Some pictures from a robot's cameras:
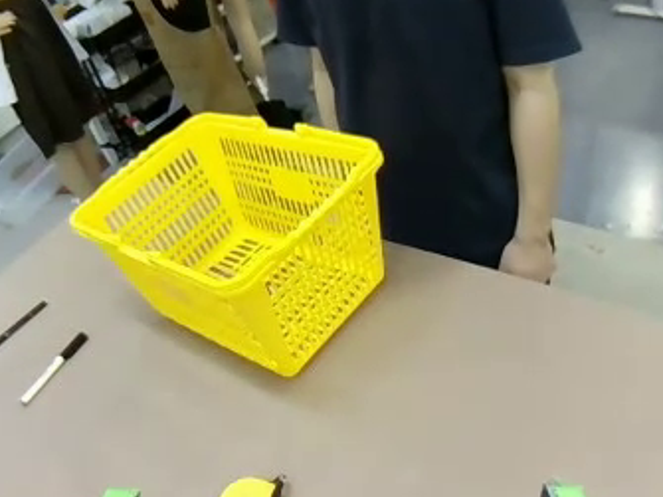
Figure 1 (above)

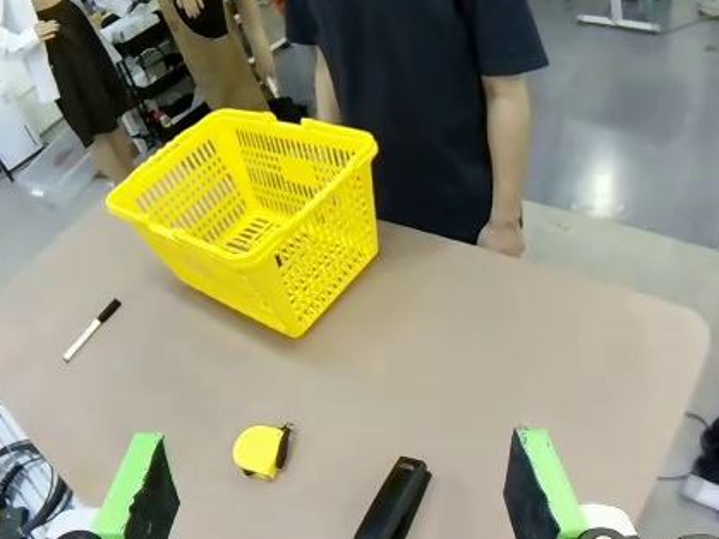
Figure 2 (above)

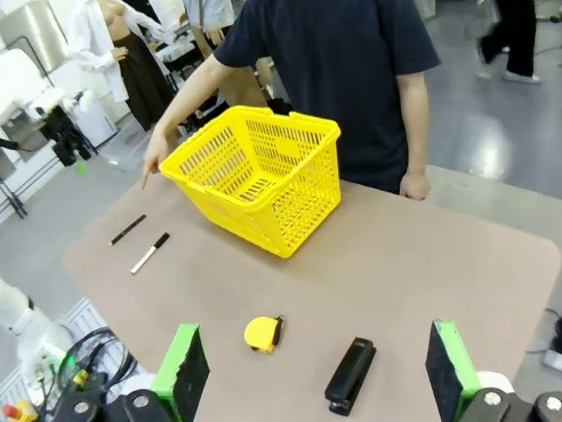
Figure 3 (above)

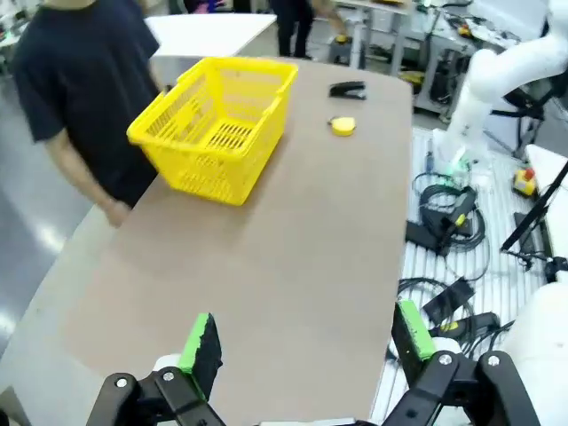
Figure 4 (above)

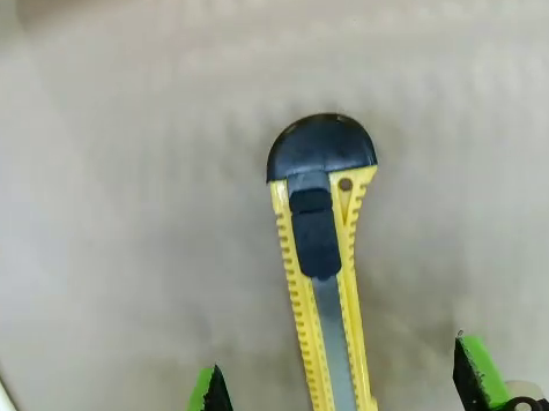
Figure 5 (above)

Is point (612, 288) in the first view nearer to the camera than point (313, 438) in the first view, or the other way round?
Point (313, 438) in the first view

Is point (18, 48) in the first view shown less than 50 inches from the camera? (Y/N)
N

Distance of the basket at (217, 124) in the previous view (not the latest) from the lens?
~33.4 inches

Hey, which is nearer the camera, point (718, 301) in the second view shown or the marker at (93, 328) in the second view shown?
The marker at (93, 328) in the second view shown

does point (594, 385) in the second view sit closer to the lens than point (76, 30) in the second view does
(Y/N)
Y

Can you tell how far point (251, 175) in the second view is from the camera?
~41.0 inches

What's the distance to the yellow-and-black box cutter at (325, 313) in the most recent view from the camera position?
~5.7 inches

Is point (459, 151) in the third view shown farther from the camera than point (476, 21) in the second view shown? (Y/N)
Y

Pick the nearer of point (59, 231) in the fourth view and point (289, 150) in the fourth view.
Point (289, 150) in the fourth view

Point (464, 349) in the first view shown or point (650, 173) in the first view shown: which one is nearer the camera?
Point (464, 349) in the first view shown

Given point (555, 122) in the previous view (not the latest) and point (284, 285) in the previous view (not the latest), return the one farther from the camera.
Point (555, 122) in the previous view (not the latest)

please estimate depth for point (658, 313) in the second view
~26.8 inches

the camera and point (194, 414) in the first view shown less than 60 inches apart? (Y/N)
Y

